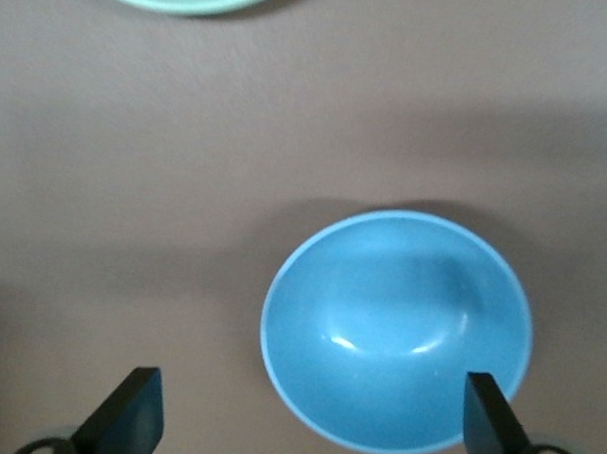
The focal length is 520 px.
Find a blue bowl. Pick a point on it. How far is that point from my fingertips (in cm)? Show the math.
Where the fingertips would meet: at (313, 399), depth ≈ 16.4 cm
Blue bowl: at (392, 305), depth ≈ 30.1 cm
Forward = object depth - fingertip depth = 30.1 - 16.4 = 13.7 cm
Right of the fingertips ≈ 3.8 cm
Down from the fingertips ≈ -0.4 cm
Straight-line distance = √(forward² + right² + down²) = √(13.7² + 3.8² + (-0.4)²) = 14.2 cm
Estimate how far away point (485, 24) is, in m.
0.272
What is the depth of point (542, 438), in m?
0.327
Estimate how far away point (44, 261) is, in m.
0.315
